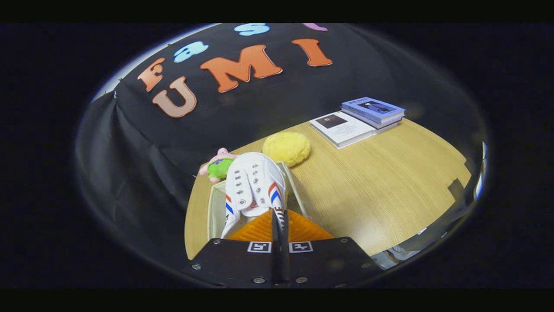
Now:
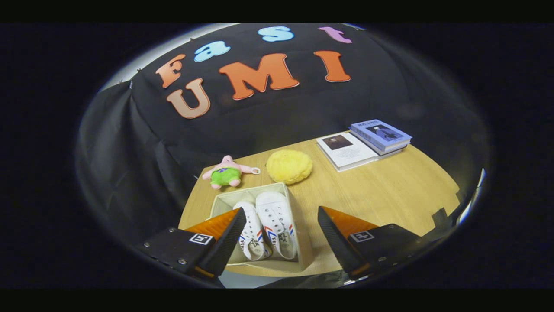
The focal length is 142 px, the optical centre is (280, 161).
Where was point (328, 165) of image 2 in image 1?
[326, 143]
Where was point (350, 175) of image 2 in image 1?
[351, 150]
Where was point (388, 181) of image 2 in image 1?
[390, 152]
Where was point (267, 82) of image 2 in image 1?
[250, 72]
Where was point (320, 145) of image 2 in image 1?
[314, 126]
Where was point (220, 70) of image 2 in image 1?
[201, 66]
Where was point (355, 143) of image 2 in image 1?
[349, 120]
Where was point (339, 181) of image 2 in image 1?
[341, 157]
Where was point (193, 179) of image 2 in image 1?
[192, 178]
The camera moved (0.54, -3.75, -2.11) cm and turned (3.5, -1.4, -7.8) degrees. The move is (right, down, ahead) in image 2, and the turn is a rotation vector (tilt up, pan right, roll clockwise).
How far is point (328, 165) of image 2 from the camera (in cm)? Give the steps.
In image 1: (326, 143)
Lens distortion: small
Corrected for the turn = (326, 143) rotated by (-3.5, 1.4, 7.8) degrees = (331, 158)
Disparity in y = 158 - 165 = -7 px, too small to triangulate
Depth by eye ≈ 54.2 cm
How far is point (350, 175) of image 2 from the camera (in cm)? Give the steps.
In image 1: (351, 150)
Lens distortion: too large to triangulate
Depth by eye ≈ 45.6 cm
